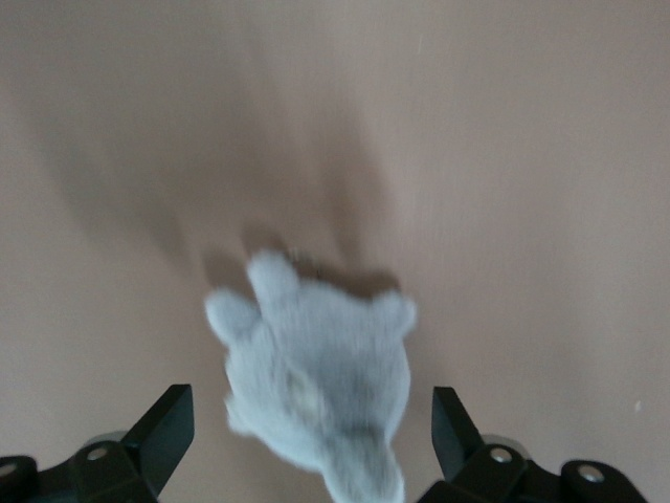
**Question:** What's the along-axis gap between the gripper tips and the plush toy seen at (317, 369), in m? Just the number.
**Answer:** 0.039

